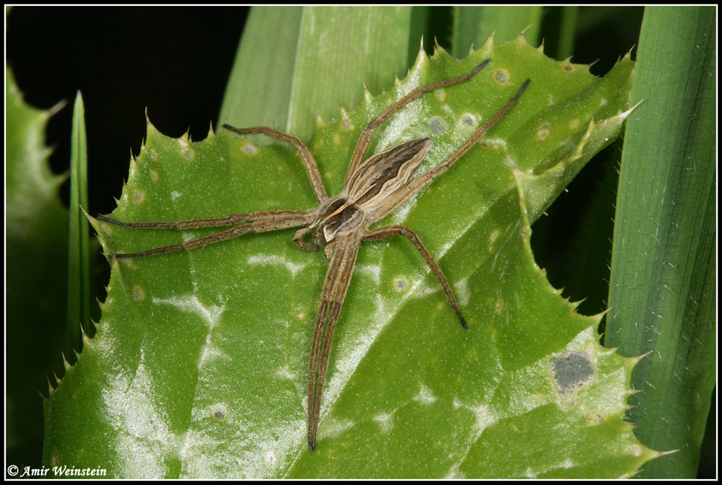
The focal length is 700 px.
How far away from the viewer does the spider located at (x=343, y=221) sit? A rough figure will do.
66 mm

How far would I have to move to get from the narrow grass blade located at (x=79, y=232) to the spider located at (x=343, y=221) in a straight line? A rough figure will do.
23 mm

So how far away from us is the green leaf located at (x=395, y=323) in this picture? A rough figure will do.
56 mm

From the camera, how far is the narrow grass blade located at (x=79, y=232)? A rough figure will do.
60 mm

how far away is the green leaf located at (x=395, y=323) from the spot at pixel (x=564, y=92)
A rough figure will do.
24 mm

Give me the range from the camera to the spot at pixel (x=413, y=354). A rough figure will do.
55 mm

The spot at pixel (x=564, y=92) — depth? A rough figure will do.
60 mm

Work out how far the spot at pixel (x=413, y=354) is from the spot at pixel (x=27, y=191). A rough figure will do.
39 mm

